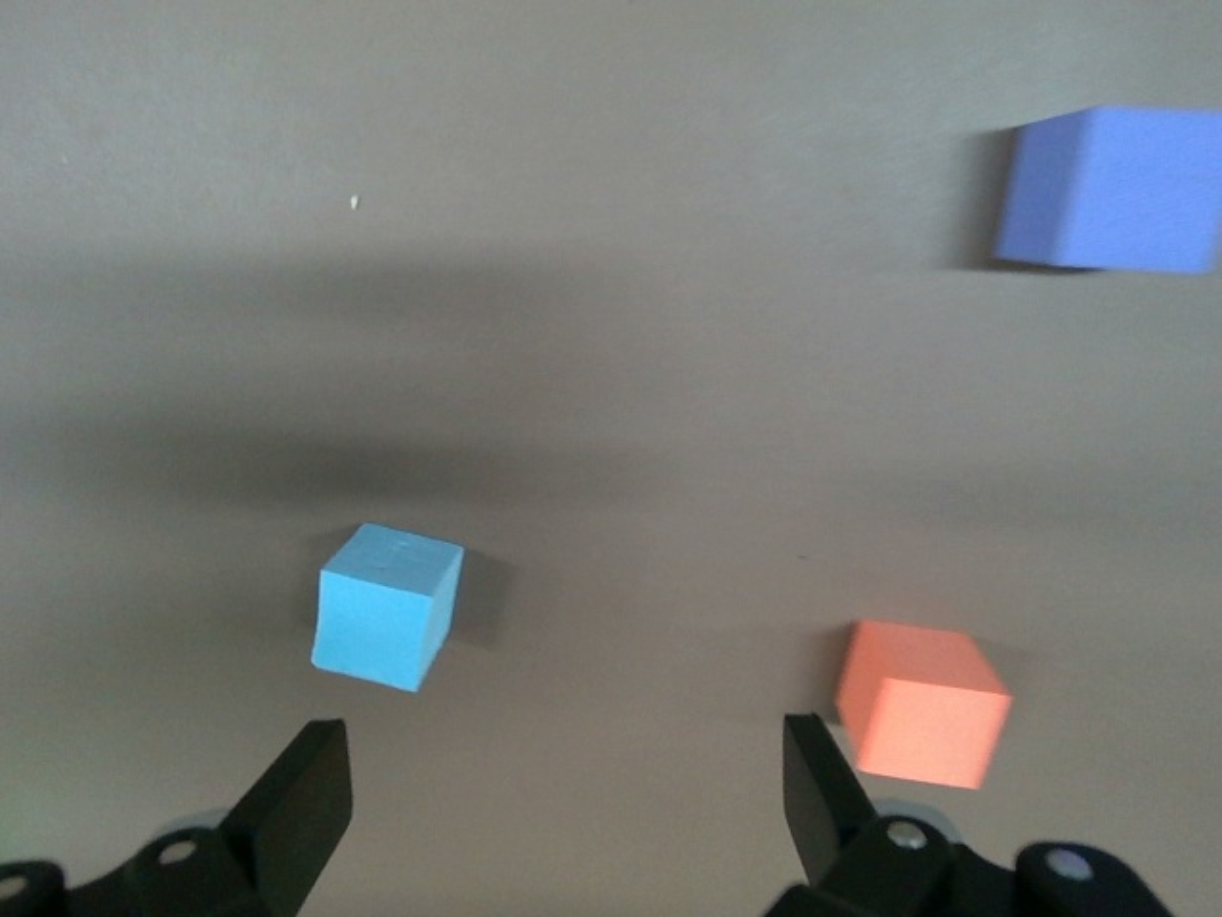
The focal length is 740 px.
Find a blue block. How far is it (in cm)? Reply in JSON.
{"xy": [1114, 190], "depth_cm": 28.8}
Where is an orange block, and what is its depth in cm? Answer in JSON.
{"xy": [923, 702], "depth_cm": 37.4}
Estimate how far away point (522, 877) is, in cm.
50.6
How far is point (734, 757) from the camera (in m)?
0.461
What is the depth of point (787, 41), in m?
0.332
